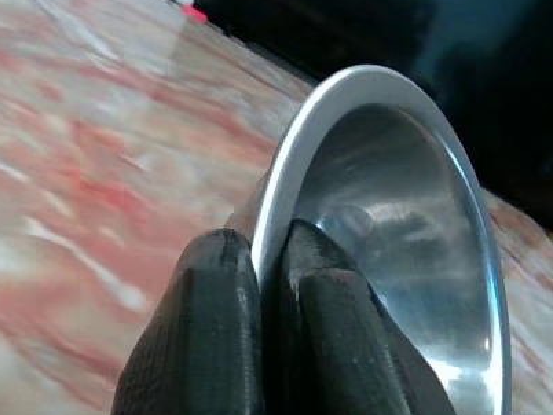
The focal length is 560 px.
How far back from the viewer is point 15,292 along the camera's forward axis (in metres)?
0.228

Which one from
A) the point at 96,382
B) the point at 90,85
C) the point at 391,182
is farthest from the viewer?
the point at 90,85

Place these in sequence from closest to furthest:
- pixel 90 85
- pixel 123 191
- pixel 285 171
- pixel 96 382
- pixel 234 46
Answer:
pixel 285 171 → pixel 96 382 → pixel 123 191 → pixel 90 85 → pixel 234 46

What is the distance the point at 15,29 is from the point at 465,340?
439mm

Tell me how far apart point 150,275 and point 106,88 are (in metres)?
0.230

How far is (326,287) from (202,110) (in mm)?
486

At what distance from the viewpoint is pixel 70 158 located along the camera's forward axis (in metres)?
0.338

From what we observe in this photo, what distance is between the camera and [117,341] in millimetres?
238

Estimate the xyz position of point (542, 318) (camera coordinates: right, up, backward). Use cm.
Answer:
(26.8, -11.3, -59.3)

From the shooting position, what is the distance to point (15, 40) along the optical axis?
0.436 m

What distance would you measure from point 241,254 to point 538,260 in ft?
2.640

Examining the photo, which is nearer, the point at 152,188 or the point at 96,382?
the point at 96,382

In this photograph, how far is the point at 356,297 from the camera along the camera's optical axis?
0.072 meters

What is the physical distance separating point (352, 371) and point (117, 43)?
0.570 meters

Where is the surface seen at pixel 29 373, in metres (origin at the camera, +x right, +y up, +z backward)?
(-0.092, -0.062, -0.199)

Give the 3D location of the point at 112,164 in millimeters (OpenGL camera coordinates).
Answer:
(-109, 29, -361)

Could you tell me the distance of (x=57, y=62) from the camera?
44.7cm

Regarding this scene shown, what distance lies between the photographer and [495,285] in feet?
0.587

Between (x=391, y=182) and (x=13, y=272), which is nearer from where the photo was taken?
(x=391, y=182)

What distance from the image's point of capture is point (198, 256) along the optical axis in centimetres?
7.8

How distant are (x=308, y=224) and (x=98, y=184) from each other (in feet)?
0.858

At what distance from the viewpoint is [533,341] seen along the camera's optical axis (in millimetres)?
518

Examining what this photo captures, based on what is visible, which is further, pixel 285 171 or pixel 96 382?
pixel 96 382
